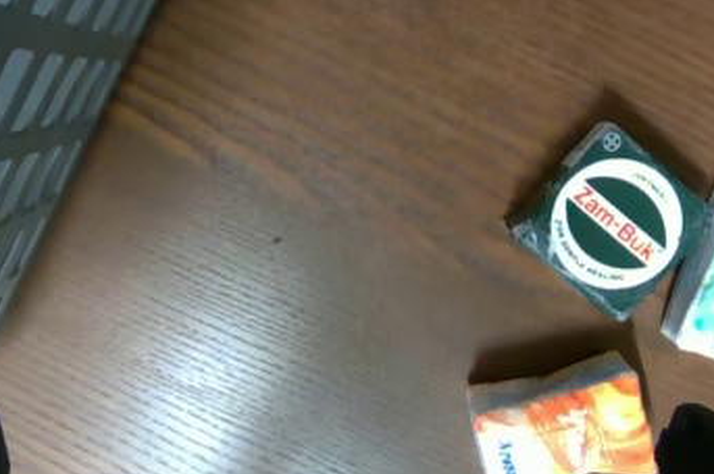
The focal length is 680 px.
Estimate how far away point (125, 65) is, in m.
0.32
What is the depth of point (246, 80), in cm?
31.7
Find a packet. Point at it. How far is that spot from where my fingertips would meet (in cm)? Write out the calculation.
Where the fingertips would meet: at (317, 446), depth ≈ 9.5 cm
Packet: at (558, 423), depth ≈ 28.9 cm
Ahead = object depth − fingertip depth = 28.9 − 9.5 = 19.4 cm
Right of the fingertips ≈ 10.2 cm
Down from the fingertips ≈ 5.9 cm
Total distance = √(ahead² + right² + down²) = √(19.4² + 10.2² + 5.9²) = 22.7 cm
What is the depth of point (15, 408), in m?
0.34
